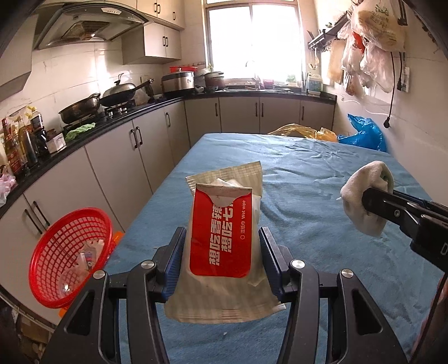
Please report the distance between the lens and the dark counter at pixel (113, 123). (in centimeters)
about 77.0 centimeters
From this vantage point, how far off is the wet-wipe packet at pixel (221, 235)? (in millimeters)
about 105 millimeters
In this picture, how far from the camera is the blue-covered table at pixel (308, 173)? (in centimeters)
about 31.9 centimeters
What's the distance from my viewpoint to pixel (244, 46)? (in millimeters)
about 1547 millimeters
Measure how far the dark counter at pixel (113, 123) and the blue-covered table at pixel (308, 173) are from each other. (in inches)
about 37.7 inches
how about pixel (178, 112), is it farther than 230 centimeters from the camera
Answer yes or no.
no
